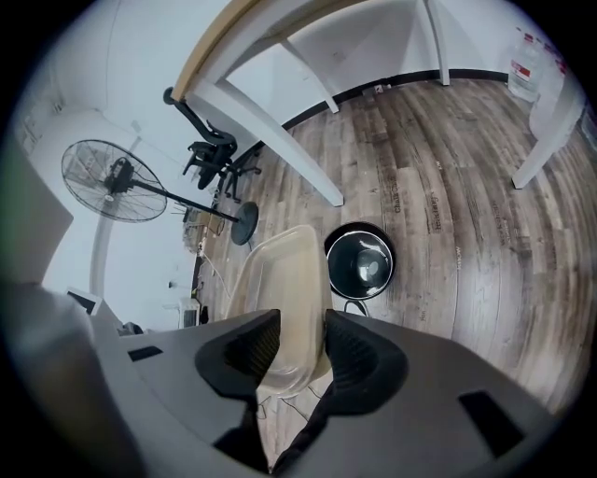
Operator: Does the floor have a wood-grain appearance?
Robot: Yes, the floor has a wood-grain appearance.
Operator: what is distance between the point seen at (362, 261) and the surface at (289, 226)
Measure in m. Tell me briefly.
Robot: Straight line: 0.555m.
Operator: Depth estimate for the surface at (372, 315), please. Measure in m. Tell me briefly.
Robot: About 0.560m from the camera.
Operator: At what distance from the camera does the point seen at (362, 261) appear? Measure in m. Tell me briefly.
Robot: Somewhere near 0.618m.
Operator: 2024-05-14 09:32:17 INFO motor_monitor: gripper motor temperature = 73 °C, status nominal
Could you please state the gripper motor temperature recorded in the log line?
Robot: The recorded gripper motor temperature is 73 °C.
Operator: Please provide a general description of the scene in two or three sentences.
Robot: The photograph shows an indoor room through a wide-angle lens, with a gripper holding a pale, shallow plastic container in the foreground. A dark, round, glossy vessel rests on the wood-patterned floor beside it. A table with white legs, a black office chair and a standing appliance appear in the background against white walls.
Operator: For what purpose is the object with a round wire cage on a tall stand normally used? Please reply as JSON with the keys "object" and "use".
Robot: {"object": "pedestal fan", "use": "circulating air to cool a room"}
